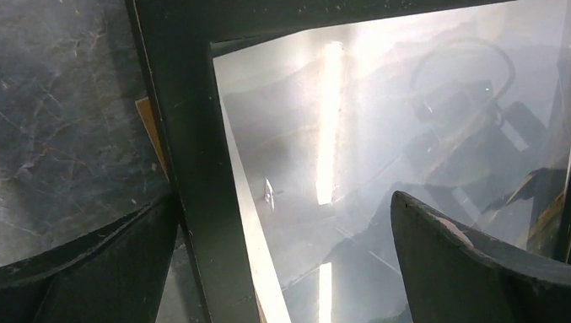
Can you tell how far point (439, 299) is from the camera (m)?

0.102 metres

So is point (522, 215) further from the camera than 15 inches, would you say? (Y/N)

N

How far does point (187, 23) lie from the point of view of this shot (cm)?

10.8 centimetres

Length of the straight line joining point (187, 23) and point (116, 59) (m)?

0.038 metres

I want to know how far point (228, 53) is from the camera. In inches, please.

5.6 inches

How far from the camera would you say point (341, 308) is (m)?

0.219 metres

